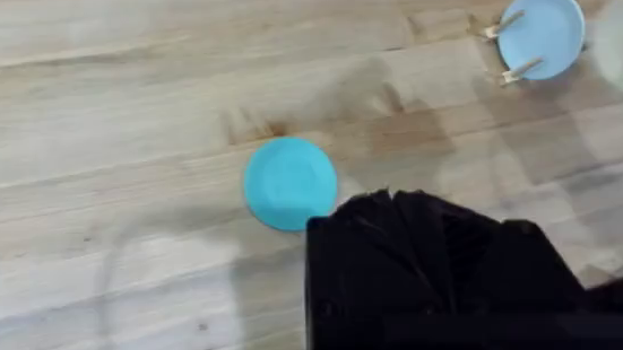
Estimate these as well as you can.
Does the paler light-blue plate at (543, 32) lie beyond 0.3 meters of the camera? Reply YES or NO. YES
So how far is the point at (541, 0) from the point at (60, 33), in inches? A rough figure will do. 23 inches
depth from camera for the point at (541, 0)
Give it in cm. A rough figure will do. 52 centimeters
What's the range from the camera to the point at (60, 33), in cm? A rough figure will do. 47 centimeters
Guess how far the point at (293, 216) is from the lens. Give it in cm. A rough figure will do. 50 centimeters
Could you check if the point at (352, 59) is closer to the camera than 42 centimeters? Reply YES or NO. NO
